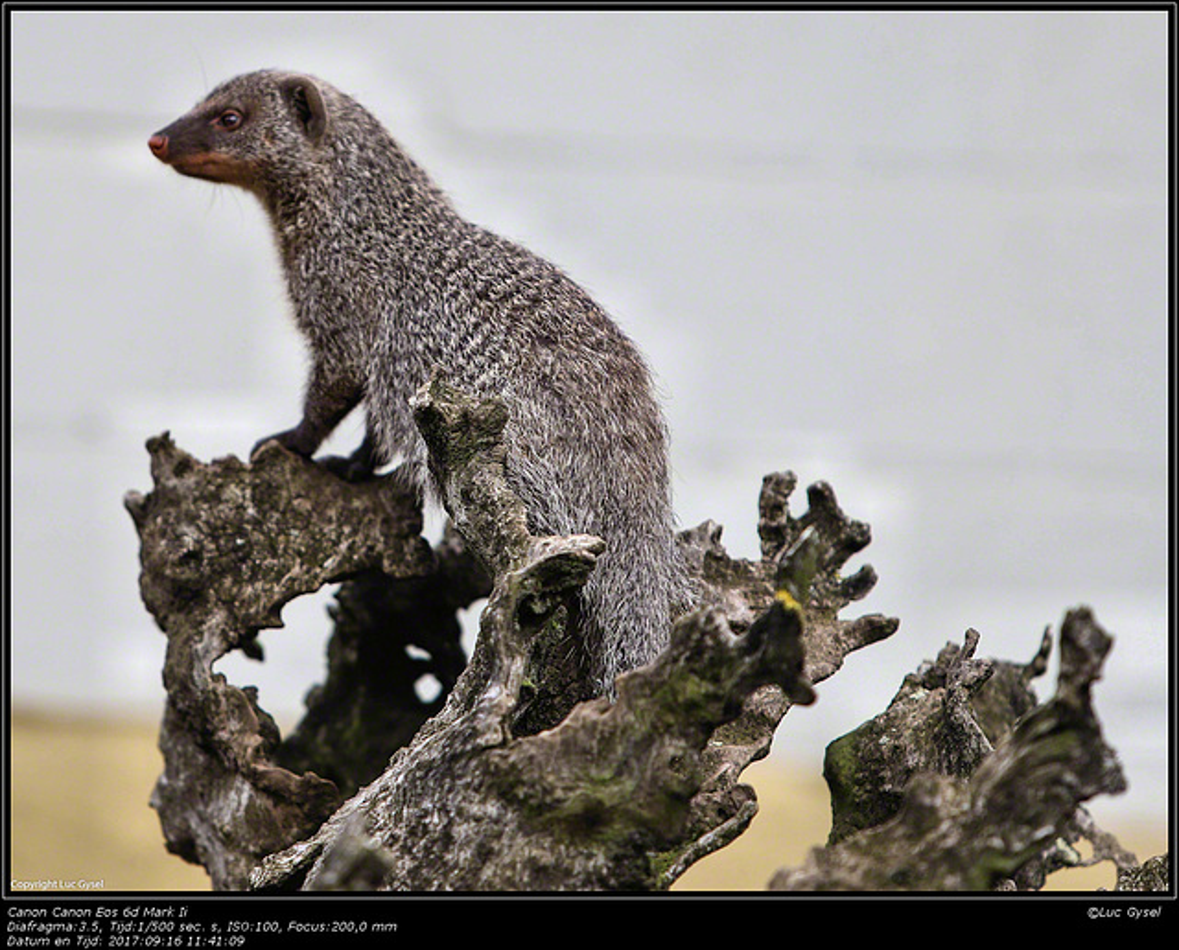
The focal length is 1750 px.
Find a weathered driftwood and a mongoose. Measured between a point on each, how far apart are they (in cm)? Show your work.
Weathered driftwood: at (540, 717), depth ≈ 79.5 cm
Mongoose: at (459, 330), depth ≈ 88.7 cm
Difference across the image ≈ 18.9 cm
Depth difference = 88.7 − 79.5 = 9.2 cm
Distance = √(difference across the image² + depth difference²) = √(18.9² + 9.2²) = 21.0 cm
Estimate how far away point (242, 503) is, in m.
0.879
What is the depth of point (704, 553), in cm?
88.3
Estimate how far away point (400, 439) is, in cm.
90.6
